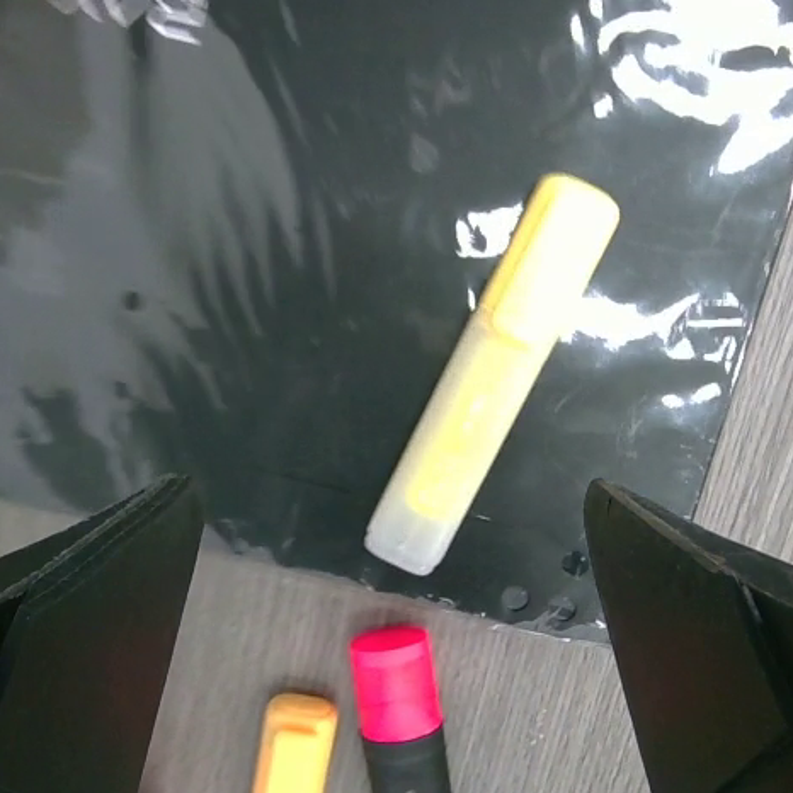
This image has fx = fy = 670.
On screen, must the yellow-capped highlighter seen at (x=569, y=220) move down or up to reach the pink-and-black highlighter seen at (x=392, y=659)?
down
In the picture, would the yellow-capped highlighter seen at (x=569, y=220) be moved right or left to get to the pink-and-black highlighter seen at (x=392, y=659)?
left
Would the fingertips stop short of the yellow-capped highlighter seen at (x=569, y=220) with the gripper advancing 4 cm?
Yes
